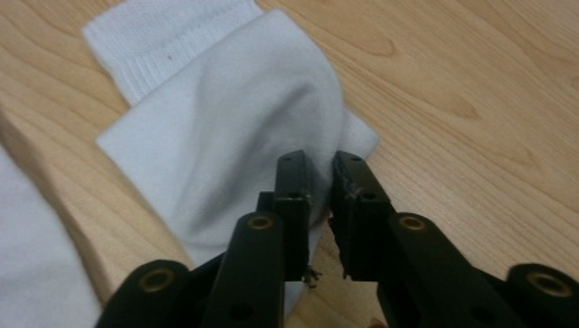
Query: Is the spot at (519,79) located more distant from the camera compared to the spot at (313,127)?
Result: Yes.
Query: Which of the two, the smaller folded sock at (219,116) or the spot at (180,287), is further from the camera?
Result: The smaller folded sock at (219,116) sits farther back.
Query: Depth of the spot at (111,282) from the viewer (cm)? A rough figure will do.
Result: Somewhere near 11 cm.
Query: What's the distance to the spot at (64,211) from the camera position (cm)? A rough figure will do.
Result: Depth: 11 cm.
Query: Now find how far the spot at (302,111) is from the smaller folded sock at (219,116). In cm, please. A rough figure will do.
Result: Best guess: 3 cm.
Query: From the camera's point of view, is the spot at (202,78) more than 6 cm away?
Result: Yes.
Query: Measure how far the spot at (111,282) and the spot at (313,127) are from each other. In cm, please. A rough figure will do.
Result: I'd say 9 cm.
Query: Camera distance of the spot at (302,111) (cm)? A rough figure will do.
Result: The camera is 11 cm from the spot at (302,111).
